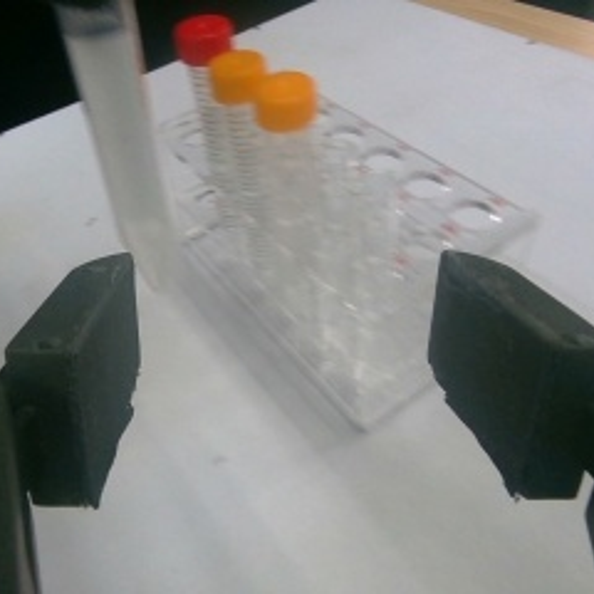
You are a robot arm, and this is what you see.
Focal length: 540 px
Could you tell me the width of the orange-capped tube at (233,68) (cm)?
2.0 centimeters.
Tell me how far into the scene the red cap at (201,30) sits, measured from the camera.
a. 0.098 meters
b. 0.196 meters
b
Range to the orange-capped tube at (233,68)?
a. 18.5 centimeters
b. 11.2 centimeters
a
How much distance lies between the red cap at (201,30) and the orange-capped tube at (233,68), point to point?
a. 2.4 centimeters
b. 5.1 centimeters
a
